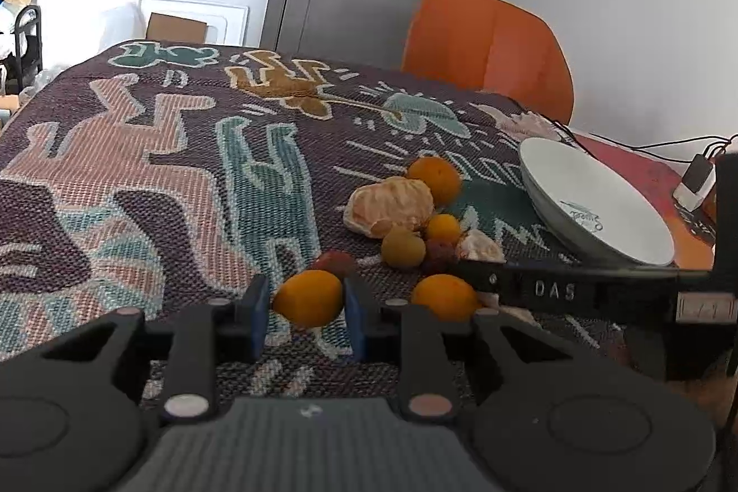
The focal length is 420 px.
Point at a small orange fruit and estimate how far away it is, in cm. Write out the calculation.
Pixel: (442, 178)
Edges: (418, 159), (456, 197)
Span in pixels = sqrt((456 - 418)^2 + (197 - 159)^2) = 54 px
Physical span ≈ 4.2 cm
Depth = focal length * physical span / span in pixels = 420 * 4.2 / 54 = 32.7 cm
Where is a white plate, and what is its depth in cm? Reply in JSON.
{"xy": [582, 189], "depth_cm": 39.9}
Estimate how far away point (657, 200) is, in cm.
50.8
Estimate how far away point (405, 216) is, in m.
0.276
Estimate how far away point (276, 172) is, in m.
0.306
